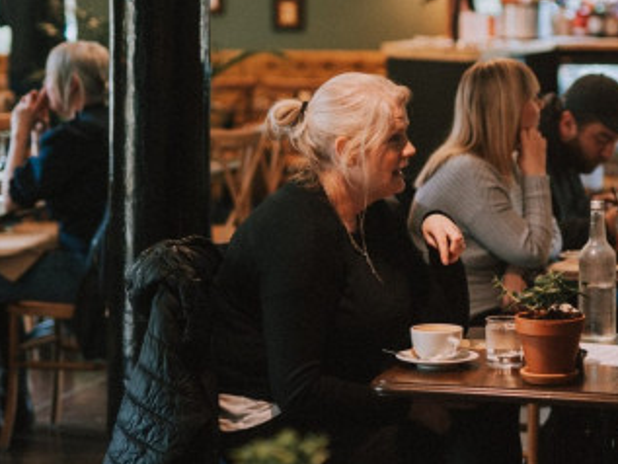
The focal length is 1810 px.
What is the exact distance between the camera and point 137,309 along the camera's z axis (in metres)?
3.49

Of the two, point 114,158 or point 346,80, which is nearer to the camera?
point 346,80

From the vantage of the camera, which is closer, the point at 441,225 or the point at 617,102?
the point at 441,225

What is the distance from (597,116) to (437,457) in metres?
2.17

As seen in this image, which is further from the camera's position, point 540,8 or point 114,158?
point 540,8

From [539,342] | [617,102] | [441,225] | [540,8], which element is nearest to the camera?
[539,342]

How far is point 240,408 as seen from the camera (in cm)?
363

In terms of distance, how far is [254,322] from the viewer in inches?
143

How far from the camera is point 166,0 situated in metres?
4.25

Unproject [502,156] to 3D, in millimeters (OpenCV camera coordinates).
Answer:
(508, -197, 4751)

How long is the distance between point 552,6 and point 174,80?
27.7 feet

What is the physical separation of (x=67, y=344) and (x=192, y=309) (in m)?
3.71

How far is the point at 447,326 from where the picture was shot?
140 inches

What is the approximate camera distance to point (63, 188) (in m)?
6.07

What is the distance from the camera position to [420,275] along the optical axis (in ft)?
12.7

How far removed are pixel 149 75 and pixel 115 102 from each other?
123 mm

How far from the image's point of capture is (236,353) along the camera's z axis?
3634 millimetres

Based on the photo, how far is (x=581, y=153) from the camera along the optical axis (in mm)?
5677

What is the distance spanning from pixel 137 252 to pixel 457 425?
976 mm

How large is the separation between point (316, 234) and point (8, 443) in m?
2.93

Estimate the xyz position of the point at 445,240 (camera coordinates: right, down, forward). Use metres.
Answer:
(0.31, 0.02, 4.05)

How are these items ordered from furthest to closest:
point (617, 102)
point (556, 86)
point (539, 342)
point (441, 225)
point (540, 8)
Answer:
1. point (540, 8)
2. point (556, 86)
3. point (617, 102)
4. point (441, 225)
5. point (539, 342)

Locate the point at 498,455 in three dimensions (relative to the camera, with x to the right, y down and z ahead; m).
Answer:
(0.39, 0.46, 3.77)
